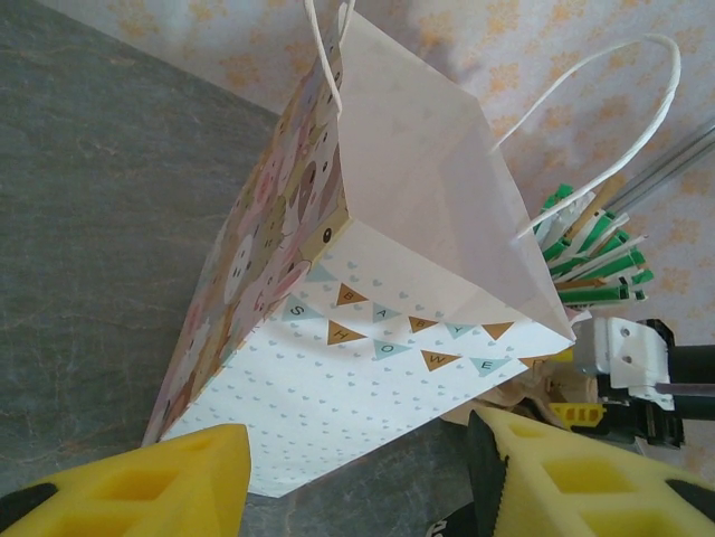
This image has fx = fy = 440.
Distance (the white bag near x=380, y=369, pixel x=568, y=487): 12.9 cm
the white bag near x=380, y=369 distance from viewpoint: 19.7 cm
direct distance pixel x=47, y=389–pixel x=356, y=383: 23.5 cm
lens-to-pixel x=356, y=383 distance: 20.5 cm
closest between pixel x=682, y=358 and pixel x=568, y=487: Pixel x=568, y=487
